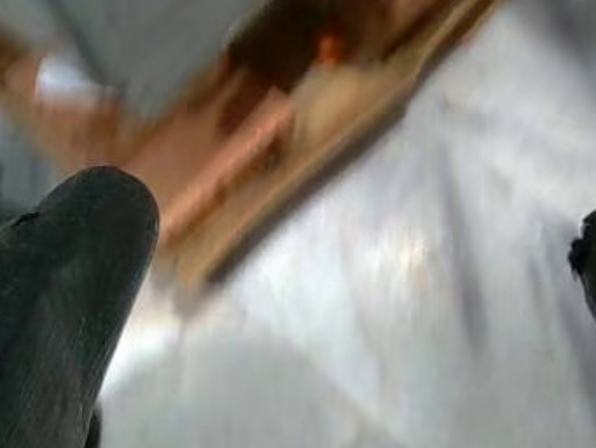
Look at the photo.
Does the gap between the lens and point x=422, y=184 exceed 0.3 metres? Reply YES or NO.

YES

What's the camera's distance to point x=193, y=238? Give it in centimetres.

Close to 78.4 centimetres.

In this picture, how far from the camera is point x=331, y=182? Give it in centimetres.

83.1 centimetres, roughly.

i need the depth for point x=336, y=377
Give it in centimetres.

It's 75.7 centimetres away.

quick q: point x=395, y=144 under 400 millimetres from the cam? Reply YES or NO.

NO

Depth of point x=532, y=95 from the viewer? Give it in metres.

The camera is 0.862 metres from point x=532, y=95.

